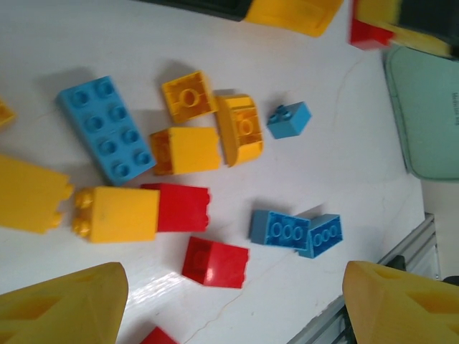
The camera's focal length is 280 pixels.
- Starting at the middle of the photo, does the path to the yellow brick @ column 32, row 190 head towards or away from the left border?
= towards
- Does the blue brick @ column 96, row 111 lie within pixel columns 0 to width / 2?
= yes
- For a time-of-flight sensor at the lens, would the yellow brick @ column 32, row 190 or the big red block @ column 214, row 264 return its echo earlier? Answer the big red block @ column 214, row 264 or the yellow brick @ column 32, row 190.
= the yellow brick
- If a sonar at the camera pinged, whose echo would come back first, the yellow brick @ column 32, row 190 or the big red block @ column 214, row 264?
= the yellow brick
- In the horizontal range covered by the blue brick @ column 96, row 111 and the big red block @ column 214, row 264, is the big red block @ column 214, row 264 at the left or right end?
= right
- If the image is covered over from the top downward, is the yellow brick @ column 32, row 190 hidden before the big red block @ column 214, row 264?
= yes
